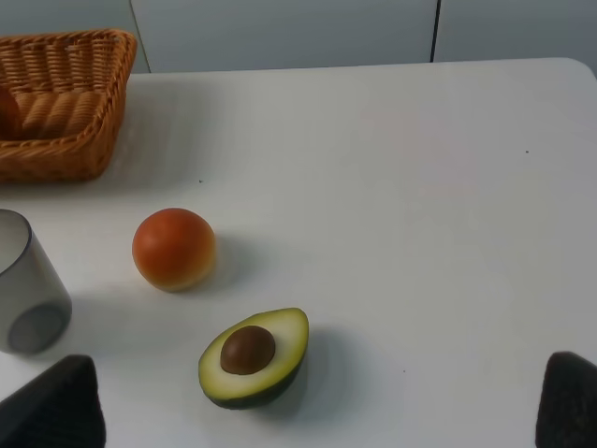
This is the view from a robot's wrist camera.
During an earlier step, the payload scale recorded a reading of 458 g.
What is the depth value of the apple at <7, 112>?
About 562 millimeters
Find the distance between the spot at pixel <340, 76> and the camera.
About 650 millimeters
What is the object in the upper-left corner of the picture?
It is a brown woven basket.
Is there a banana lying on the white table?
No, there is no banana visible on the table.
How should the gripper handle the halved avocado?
It should grasp the avocado gently by its outer sides and avoid pressing on the exposed cut face.
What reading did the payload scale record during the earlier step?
The payload scale recorded a reading of 458 g.
